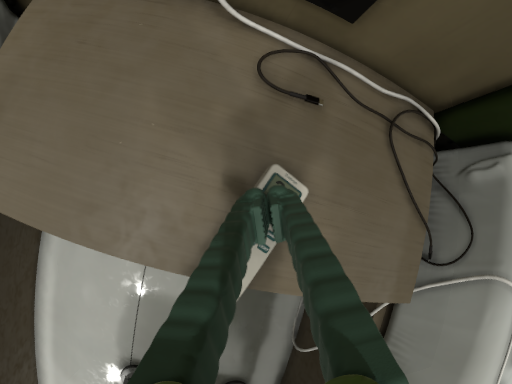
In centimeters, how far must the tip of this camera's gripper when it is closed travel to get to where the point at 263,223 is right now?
3.5

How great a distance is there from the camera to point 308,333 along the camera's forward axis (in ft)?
2.184

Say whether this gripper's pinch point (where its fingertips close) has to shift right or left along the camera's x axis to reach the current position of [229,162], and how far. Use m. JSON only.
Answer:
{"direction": "left", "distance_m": 0.040}

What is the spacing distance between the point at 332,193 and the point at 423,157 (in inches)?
7.99

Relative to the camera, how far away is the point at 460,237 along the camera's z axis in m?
0.361

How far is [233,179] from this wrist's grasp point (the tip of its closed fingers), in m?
0.067

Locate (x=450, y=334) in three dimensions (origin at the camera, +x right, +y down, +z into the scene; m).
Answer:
(0.340, 0.249, 0.313)

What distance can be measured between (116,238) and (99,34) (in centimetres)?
25.6

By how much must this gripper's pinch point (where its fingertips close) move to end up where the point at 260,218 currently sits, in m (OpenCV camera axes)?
(-0.008, 0.004, -0.036)

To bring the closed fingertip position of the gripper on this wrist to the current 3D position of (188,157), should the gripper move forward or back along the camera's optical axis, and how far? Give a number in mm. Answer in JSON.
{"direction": "forward", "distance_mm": 37}

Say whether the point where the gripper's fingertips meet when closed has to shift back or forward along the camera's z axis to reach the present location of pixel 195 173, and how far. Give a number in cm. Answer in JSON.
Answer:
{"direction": "forward", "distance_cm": 3.8}

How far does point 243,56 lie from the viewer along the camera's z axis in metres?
0.295

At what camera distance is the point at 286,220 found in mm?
172

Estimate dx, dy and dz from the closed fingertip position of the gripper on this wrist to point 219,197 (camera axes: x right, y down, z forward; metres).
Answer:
(-0.050, -0.010, 0.043)

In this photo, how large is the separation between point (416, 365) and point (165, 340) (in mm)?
511

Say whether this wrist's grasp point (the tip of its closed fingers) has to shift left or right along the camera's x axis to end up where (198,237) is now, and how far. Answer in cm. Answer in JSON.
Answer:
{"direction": "left", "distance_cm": 7.2}

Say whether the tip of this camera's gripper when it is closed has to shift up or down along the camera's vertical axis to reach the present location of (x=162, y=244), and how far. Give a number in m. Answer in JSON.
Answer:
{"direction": "down", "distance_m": 0.039}

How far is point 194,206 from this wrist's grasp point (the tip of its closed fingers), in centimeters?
8.4

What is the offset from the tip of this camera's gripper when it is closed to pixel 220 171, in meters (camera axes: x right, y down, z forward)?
(-0.050, -0.039, 0.045)

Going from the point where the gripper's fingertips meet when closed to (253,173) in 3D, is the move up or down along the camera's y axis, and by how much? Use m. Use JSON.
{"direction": "up", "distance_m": 0.037}
